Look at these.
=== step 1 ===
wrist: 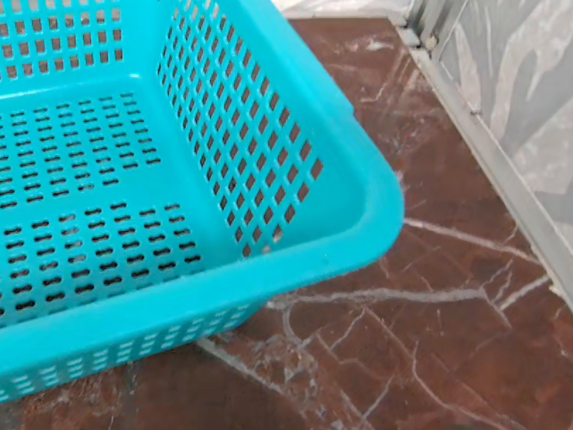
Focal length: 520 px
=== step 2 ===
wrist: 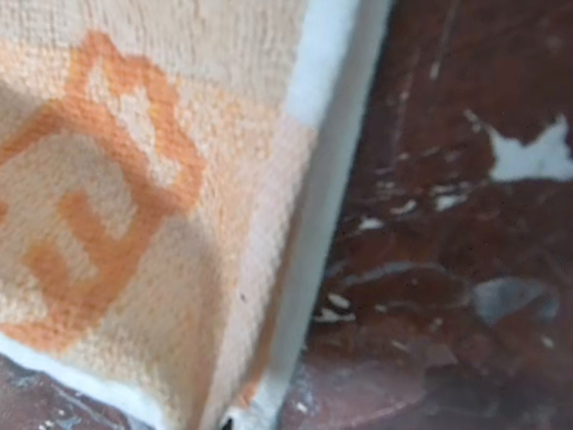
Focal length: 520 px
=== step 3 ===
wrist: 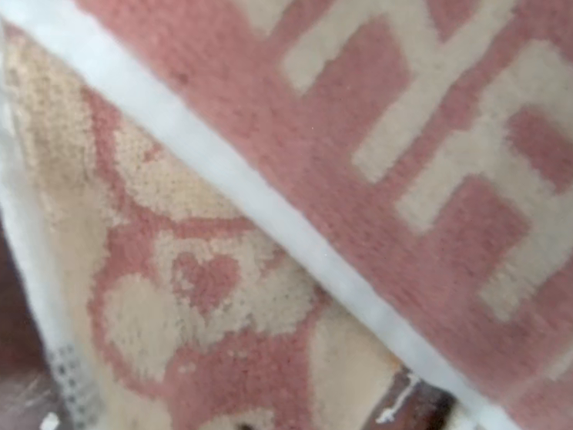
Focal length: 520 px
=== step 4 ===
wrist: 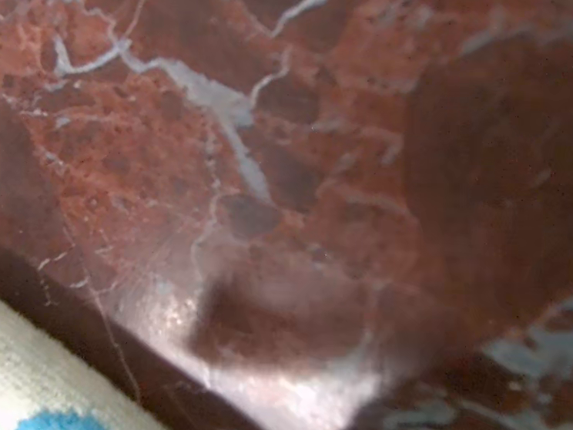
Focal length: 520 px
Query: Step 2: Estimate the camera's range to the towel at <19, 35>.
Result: about 84 mm
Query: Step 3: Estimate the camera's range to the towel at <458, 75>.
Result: about 102 mm
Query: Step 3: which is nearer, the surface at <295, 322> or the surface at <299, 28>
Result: the surface at <299, 28>
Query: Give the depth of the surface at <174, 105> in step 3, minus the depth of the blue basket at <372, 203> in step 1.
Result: -126 mm
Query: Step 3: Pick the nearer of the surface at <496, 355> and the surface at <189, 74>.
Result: the surface at <189, 74>
